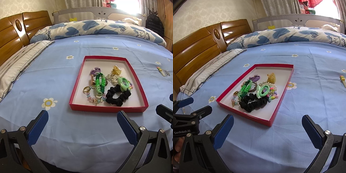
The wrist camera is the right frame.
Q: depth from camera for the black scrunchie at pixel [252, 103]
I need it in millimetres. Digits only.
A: 228
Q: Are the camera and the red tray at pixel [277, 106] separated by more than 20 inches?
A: No
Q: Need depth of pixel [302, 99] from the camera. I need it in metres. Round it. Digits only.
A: 0.21
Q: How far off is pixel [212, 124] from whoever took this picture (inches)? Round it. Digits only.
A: 8
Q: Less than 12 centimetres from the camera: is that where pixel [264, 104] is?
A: No
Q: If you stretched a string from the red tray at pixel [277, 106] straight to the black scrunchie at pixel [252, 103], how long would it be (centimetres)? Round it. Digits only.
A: 7
